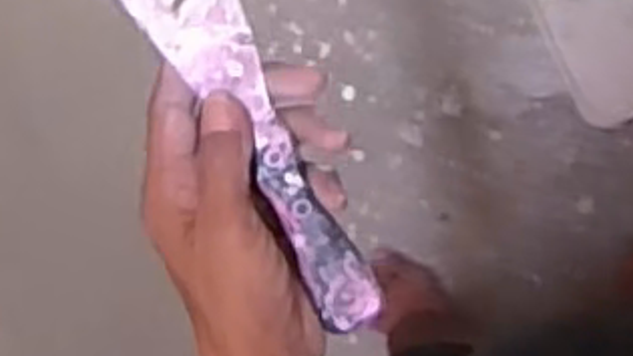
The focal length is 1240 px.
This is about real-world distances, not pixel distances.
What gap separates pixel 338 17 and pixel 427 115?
0.168 meters

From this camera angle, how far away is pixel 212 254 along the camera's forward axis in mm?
505

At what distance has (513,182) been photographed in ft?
5.101

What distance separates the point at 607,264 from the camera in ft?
5.050

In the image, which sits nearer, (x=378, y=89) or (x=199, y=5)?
(x=199, y=5)

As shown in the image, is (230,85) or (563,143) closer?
(230,85)

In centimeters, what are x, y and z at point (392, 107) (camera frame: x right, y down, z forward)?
(9.8, -9.0, 158.6)

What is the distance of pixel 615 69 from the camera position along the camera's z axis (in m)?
1.509

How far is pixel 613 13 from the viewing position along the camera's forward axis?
1506 millimetres

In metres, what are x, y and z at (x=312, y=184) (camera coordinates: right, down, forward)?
(-0.002, 0.003, 0.546)

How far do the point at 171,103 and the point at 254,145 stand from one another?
0.039 m

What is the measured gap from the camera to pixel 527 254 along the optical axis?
155.5 cm

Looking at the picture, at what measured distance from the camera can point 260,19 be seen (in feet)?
5.181

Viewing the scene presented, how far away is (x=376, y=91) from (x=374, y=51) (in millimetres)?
51

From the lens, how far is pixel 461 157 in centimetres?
157.0

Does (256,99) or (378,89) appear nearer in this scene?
(256,99)

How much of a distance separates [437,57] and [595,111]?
217mm

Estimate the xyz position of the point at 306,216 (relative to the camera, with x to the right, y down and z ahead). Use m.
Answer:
(-0.004, 0.016, 0.543)

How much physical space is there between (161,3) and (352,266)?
14.0cm

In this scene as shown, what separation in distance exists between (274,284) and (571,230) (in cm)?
107.1

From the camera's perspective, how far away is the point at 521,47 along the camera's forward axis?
1536 mm
